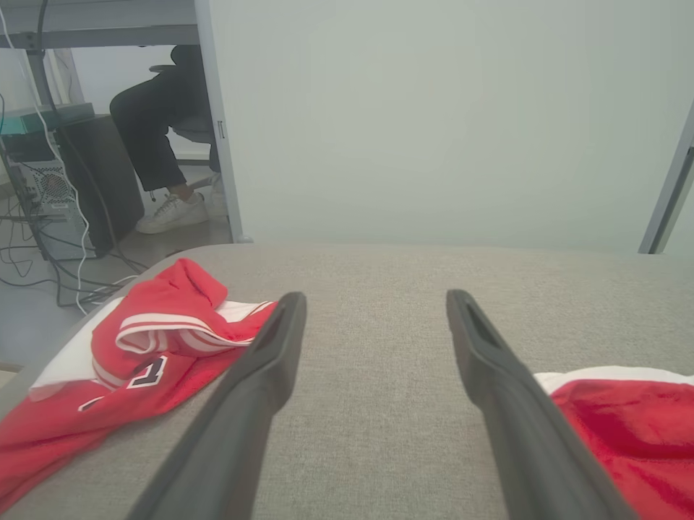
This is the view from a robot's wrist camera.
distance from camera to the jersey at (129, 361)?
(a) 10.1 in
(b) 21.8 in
a
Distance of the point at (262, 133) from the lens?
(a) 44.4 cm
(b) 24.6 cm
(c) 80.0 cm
c
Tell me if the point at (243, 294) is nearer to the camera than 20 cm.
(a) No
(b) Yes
a
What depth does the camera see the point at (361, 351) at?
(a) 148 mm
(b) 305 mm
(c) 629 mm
b
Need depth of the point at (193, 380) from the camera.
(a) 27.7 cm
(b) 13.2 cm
a
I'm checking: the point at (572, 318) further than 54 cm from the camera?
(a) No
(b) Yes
a
